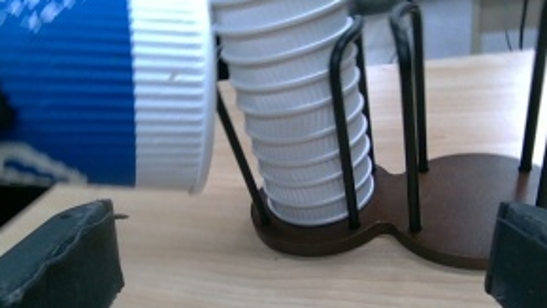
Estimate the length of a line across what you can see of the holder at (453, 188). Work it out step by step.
Actual size: about 14.2 cm
Edges: (399, 5), (432, 260)
Apparent size = sqrt((432 - 399)^2 + (260 - 5)^2) = 257 px
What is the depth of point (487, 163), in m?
0.28
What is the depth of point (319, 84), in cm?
22.4
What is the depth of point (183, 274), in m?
0.29
